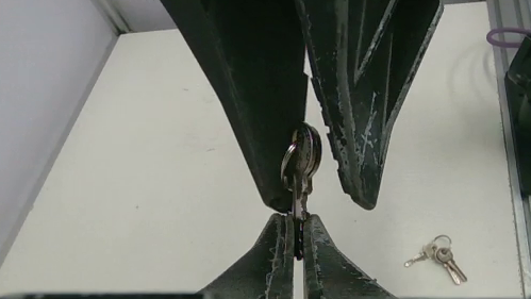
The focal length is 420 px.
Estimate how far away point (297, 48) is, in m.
0.146
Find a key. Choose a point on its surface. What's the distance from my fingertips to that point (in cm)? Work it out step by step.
Where the fingertips would meet: at (299, 224), depth ≈ 14.9 cm
Key: at (444, 254), depth ≈ 47.5 cm
Forward = object depth - fingertip depth = 47.5 - 14.9 = 32.6 cm
Right of the fingertips ≈ 16.5 cm
Down from the fingertips ≈ 7.5 cm
Distance = √(forward² + right² + down²) = √(32.6² + 16.5² + 7.5²) = 37.3 cm
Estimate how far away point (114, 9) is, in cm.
85.2
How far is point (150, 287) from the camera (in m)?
0.540
